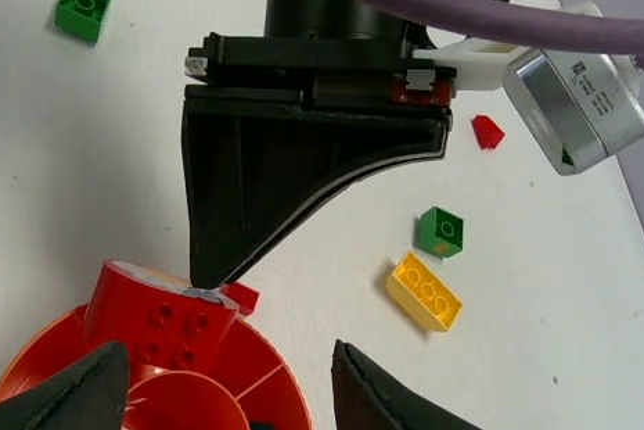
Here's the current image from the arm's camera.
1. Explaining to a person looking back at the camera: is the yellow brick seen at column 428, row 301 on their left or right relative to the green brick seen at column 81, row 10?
Left.
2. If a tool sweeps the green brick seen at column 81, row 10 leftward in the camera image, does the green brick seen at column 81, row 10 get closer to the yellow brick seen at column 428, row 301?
No.
